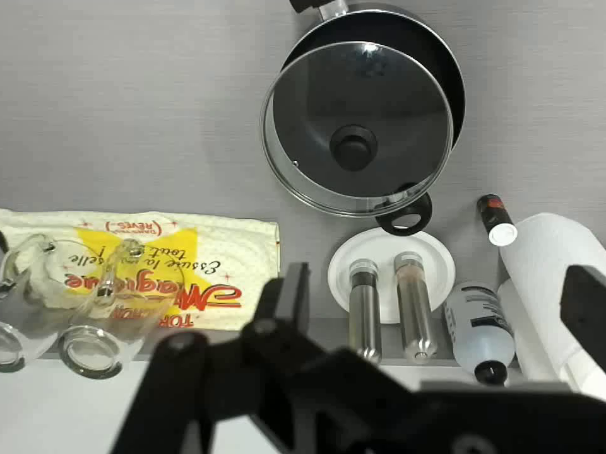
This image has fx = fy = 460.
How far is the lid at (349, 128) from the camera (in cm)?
58.6
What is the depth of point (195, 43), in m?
0.641
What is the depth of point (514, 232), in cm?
69.4
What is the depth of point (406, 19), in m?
0.551
